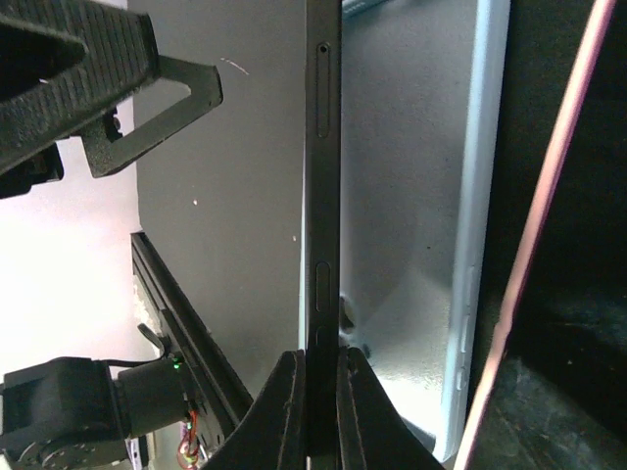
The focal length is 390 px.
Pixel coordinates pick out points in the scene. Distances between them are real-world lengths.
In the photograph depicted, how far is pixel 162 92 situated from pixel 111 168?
0.224m

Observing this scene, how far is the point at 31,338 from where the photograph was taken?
1.979 ft

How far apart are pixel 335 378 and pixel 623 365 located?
2.50 inches

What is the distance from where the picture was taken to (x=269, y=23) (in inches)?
7.51

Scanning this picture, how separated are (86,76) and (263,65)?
4.79 inches

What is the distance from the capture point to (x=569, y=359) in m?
0.092

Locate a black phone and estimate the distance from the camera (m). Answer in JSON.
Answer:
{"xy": [321, 196], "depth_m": 0.083}

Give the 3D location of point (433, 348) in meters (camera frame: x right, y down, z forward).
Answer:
(0.042, 0.038, 0.129)

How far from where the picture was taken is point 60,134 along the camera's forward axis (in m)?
0.099

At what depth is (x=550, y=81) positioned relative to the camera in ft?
0.296

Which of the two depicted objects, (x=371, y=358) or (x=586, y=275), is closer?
(x=586, y=275)

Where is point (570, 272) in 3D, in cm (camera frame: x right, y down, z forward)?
(6.3, 0.9, 9.1)

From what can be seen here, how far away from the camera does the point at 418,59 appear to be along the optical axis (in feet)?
0.394

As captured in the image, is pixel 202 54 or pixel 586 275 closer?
pixel 586 275

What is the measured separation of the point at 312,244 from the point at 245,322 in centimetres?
19.7

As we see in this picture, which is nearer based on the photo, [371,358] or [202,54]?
[371,358]

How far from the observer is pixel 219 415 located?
1.020 feet

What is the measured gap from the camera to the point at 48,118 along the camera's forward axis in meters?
0.096
